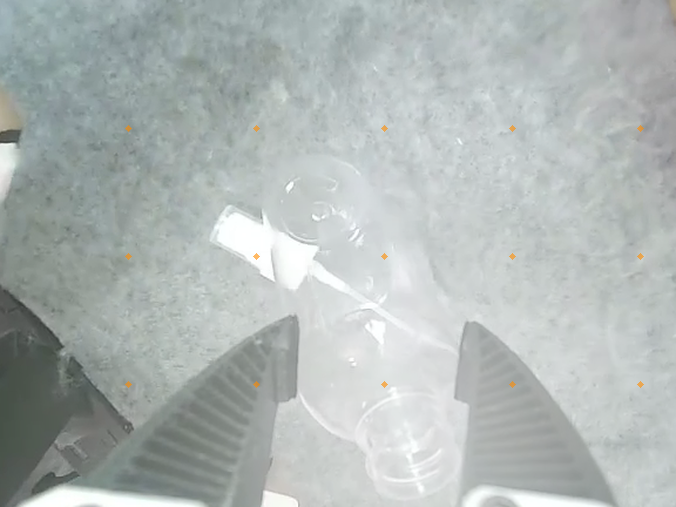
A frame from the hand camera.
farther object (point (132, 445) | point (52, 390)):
Point (52, 390)
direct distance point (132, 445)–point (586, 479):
3 inches
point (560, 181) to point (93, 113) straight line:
8 inches
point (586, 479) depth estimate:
3 inches
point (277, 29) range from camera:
8 inches
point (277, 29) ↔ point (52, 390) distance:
7 inches
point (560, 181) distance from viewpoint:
9 inches
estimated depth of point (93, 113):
8 inches
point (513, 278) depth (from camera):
9 inches
